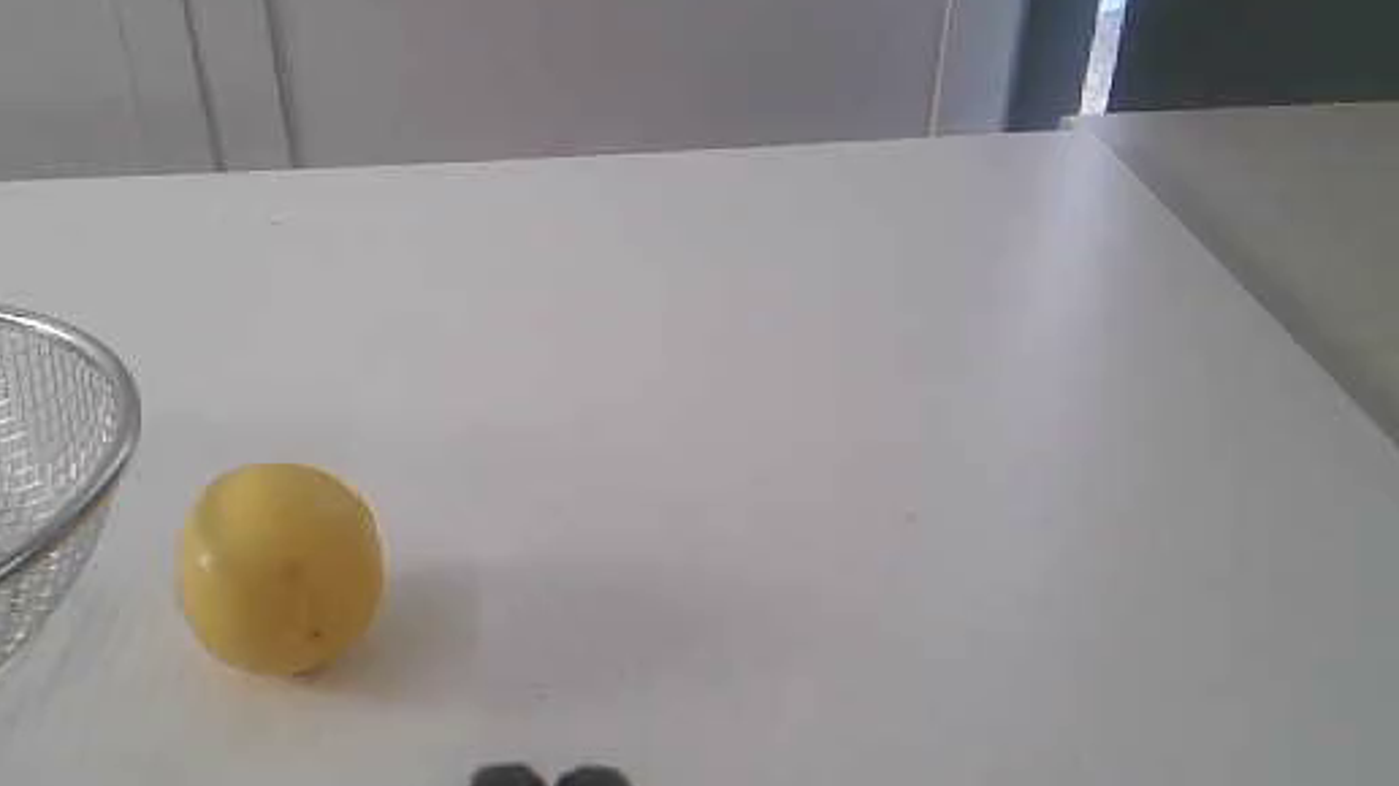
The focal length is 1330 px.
From this vantage point, how far off is the lemon at pixel x=283, y=567? Tell me briefly.
Approximately 13.6 inches.
Width across the lemon at pixel x=283, y=567, please. Tell me briefly.
2.2 inches or so.
